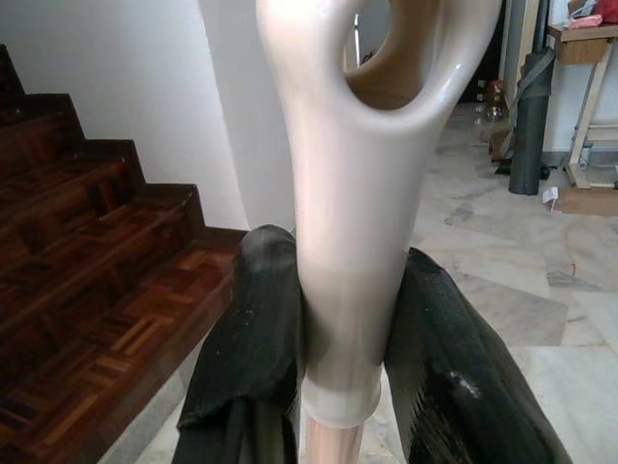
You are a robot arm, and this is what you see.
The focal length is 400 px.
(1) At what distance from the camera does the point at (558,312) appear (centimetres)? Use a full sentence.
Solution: The z-distance from the camera to the point at (558,312) is 111.8 cm.
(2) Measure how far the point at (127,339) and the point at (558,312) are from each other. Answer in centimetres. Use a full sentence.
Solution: Measured point to point, the point at (127,339) and the point at (558,312) are 117.0 cm apart.
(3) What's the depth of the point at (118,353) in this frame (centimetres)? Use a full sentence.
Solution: The point at (118,353) appears at a camera distance of 93.5 cm.
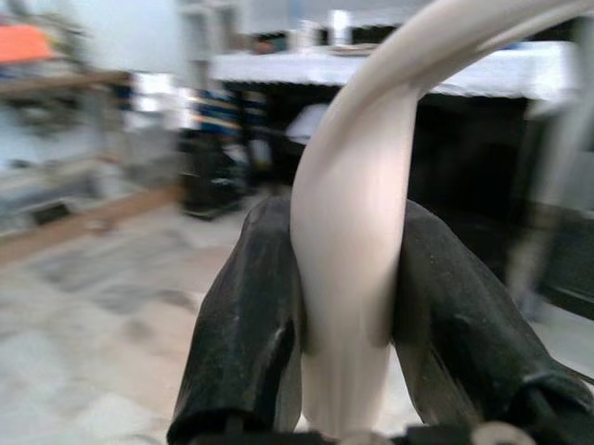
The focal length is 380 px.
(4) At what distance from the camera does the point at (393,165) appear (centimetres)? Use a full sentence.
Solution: The z-distance from the camera to the point at (393,165) is 6.3 cm.
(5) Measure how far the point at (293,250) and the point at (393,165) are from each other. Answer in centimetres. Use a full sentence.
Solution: Measured point to point, the point at (293,250) and the point at (393,165) are 2.4 cm apart.
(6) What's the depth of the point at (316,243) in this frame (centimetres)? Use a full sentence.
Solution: The point at (316,243) appears at a camera distance of 6.6 cm.
